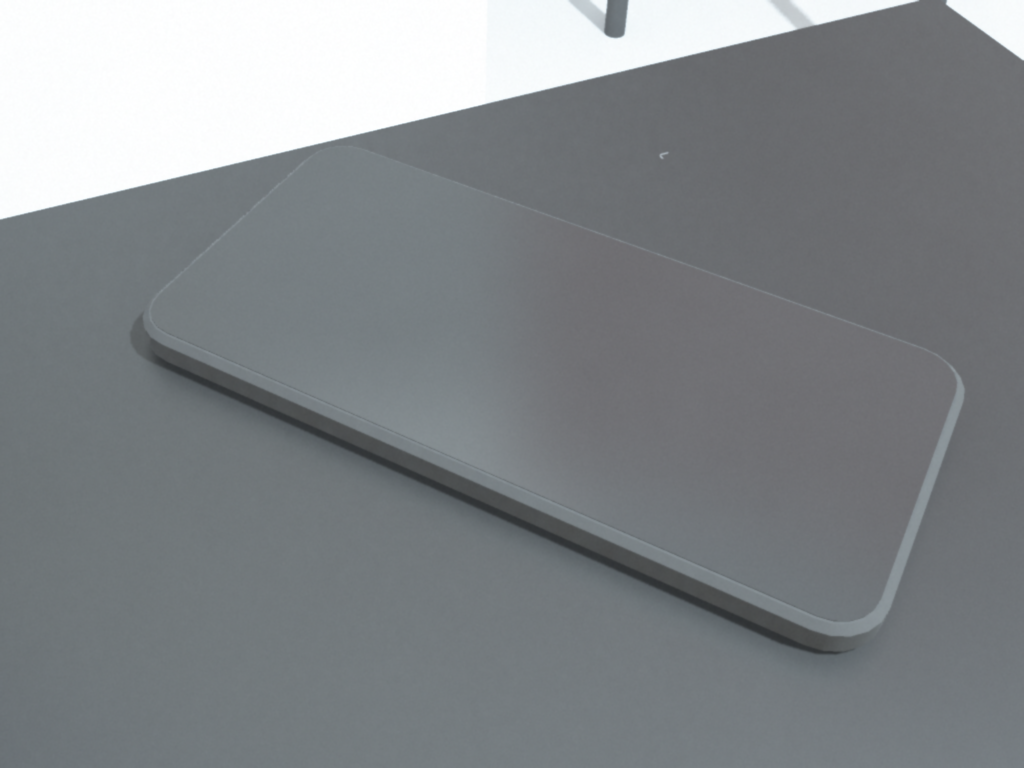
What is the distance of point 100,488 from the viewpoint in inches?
8.83

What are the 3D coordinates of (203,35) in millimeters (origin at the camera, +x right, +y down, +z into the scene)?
(-173, -195, 656)

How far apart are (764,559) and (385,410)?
0.254 feet

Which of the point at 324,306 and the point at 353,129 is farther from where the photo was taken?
the point at 353,129

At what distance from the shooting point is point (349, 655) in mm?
202

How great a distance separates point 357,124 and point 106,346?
0.517 metres

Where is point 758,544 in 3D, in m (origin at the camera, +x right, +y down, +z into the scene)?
(0.044, 0.029, 0.210)

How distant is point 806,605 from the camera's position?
0.663ft

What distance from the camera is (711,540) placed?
211 mm

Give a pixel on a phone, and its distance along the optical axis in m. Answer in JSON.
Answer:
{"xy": [579, 386], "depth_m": 0.236}

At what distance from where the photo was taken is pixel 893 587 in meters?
0.206

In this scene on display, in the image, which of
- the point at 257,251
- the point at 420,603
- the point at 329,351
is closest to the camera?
the point at 420,603

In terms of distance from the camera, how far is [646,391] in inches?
9.26

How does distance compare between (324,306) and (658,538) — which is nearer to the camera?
(658,538)

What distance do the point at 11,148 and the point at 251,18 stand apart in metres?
0.152

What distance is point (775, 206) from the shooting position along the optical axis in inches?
11.46

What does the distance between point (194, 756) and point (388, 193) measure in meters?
0.138

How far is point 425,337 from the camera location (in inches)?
9.59
